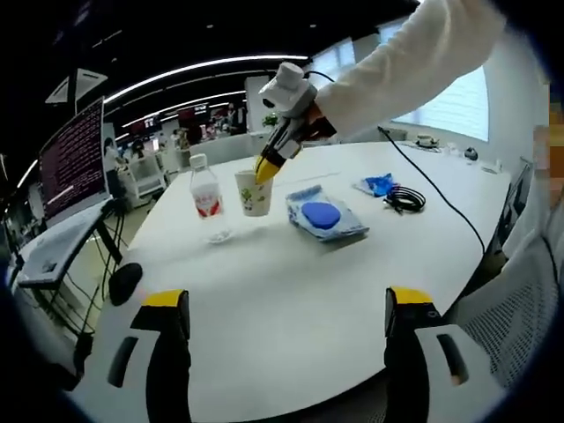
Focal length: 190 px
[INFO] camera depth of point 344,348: 6.1 inches
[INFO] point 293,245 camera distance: 13.1 inches
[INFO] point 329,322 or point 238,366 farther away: Point 329,322
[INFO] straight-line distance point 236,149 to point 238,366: 49.1 inches
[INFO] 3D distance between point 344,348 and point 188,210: 21.3 inches
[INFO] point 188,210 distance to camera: 20.5 inches
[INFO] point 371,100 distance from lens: 8.2 inches
